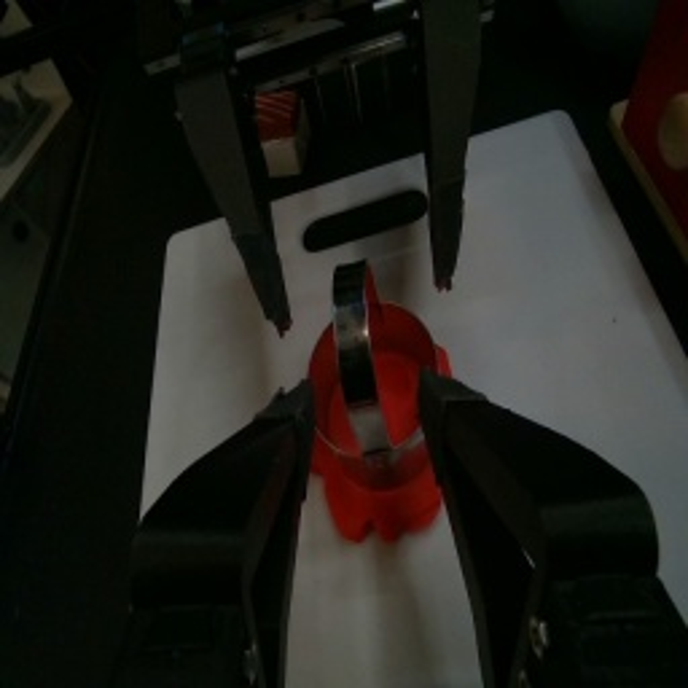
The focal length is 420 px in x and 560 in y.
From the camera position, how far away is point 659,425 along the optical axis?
0.610ft

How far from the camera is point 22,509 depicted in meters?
0.247

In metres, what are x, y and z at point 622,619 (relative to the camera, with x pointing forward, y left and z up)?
(0.066, -0.044, -0.033)

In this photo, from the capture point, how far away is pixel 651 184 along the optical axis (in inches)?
9.01

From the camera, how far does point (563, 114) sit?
281 mm

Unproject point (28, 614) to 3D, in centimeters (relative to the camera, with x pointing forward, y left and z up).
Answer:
(21.8, 16.4, -10.6)

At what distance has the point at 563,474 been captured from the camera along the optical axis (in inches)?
3.09

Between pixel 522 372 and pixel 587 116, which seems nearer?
pixel 522 372

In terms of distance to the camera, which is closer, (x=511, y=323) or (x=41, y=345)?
(x=511, y=323)

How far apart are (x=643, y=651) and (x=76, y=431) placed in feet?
0.956

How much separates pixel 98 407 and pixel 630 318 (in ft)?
1.013

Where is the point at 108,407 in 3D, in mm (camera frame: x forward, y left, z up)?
(265, 147, -30)

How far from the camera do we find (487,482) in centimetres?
9.2

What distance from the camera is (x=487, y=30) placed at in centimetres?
34.2

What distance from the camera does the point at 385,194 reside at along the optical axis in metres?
0.287

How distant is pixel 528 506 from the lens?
0.244 feet

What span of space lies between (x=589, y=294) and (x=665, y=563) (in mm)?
102

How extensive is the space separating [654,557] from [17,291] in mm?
422

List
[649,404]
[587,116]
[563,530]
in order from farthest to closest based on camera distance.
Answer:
[587,116] > [649,404] > [563,530]

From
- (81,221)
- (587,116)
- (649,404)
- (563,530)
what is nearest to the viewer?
(563,530)

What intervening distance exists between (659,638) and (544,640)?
17 millimetres

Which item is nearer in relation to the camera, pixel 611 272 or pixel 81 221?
pixel 611 272

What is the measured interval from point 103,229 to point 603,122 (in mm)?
377
